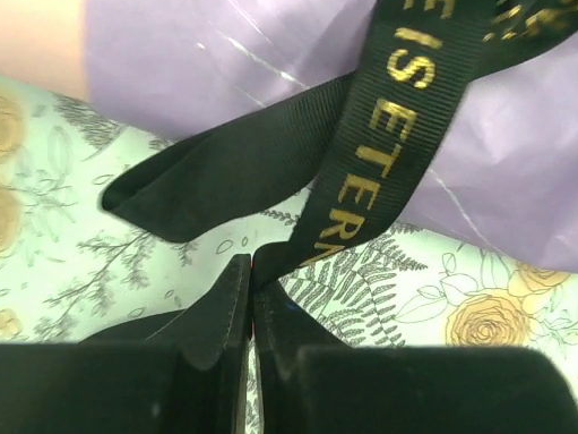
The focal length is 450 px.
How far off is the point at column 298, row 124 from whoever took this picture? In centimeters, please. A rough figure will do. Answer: About 11 centimeters from the camera.
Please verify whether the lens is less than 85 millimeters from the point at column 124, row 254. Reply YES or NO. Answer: NO.
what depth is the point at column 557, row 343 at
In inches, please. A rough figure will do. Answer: Around 9 inches.
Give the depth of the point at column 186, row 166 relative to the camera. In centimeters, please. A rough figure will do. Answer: Depth: 12 centimeters.
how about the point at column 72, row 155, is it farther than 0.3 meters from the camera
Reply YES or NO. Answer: NO.
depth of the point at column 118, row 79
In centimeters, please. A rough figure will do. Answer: Depth: 10 centimeters.
